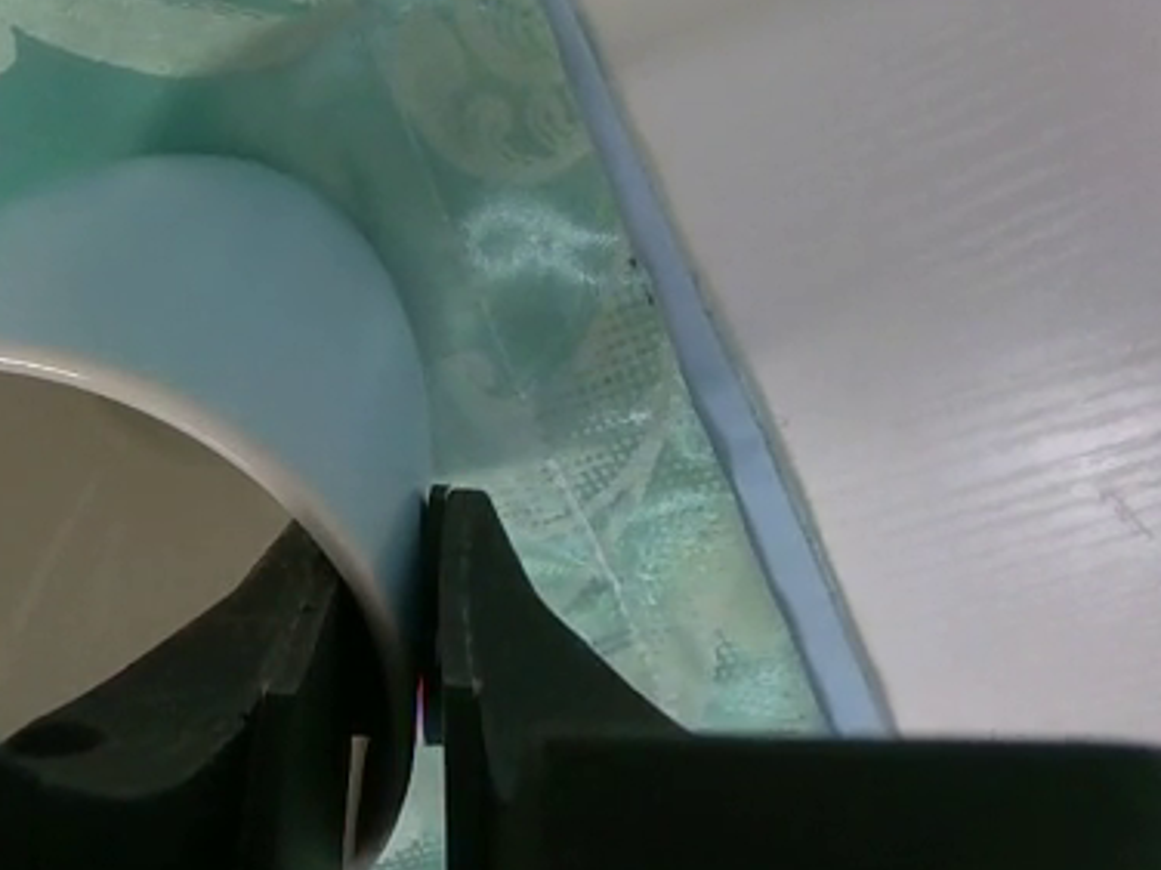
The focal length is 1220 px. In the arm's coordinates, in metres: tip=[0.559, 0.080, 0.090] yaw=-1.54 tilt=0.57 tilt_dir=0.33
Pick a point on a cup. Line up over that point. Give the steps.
Cup: pixel (57, 433)
Where the gripper would land: (489, 351)
Error right in the picture ≈ -0.058 m
Error up in the picture ≈ -0.002 m
Picture right, in the arm's axes = (cos(yaw), sin(yaw)) = (cos(-1.54), sin(-1.54)) = (0.031, -1.000)
Picture up, in the arm's axes = (-sin(yaw), cos(yaw)) = (1.000, 0.031)
Move = error right · picture right + error up · picture up = -0.058 · (0.031, -1.000) + (-0.002) · (1.000, 0.031) = (-0.004, 0.058) m
Goal = tip + move = (0.559, 0.080) + (-0.004, 0.058) = (0.555, 0.138) m
Length of the move = √((-0.004)² + 0.058²) = 0.058 m
Lined up before the move (within 0.02 m)? 0.058 ≥ 0.02, so no
